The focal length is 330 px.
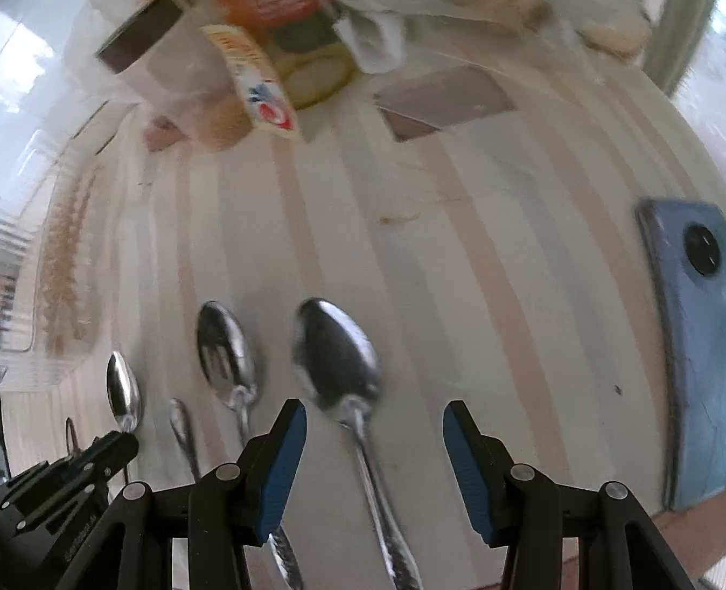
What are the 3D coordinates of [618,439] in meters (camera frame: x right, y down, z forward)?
(0.117, 0.064, 0.108)

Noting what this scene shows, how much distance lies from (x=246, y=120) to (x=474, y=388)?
0.220 metres

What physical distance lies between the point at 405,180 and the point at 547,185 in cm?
7.4

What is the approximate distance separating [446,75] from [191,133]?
0.182 metres

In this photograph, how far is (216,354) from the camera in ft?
0.504

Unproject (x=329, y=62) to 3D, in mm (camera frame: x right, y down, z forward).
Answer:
(-26, -171, 201)

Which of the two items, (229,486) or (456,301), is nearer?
(229,486)

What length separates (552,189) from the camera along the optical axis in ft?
0.474

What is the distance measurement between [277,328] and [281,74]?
19.4 cm

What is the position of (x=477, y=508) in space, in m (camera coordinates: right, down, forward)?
(0.027, 0.050, 0.064)

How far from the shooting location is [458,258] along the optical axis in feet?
0.488

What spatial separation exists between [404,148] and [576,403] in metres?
0.155

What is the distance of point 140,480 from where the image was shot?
0.170 m

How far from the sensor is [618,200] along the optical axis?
0.438 feet

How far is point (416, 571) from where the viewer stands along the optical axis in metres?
0.116

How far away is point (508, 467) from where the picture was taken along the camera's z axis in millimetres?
68

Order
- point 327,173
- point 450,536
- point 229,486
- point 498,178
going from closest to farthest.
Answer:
1. point 229,486
2. point 450,536
3. point 498,178
4. point 327,173

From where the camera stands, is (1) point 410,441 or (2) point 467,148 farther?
(2) point 467,148

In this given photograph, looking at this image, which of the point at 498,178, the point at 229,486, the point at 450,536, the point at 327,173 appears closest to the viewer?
the point at 229,486

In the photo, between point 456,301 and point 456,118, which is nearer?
point 456,301

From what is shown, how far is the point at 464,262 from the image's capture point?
0.148 m

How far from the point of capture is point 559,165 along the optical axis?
0.146 m
